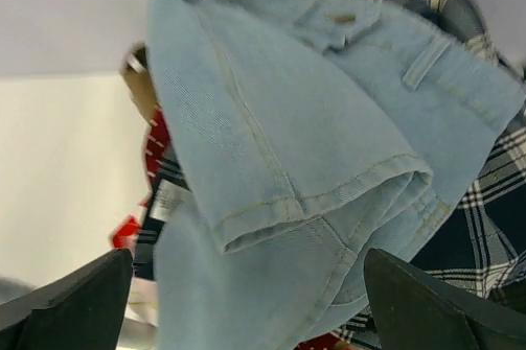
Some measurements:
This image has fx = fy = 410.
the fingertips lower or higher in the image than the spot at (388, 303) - higher
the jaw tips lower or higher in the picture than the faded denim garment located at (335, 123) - lower
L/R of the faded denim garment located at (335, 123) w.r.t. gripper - right
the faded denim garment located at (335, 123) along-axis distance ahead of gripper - 0.114 meters
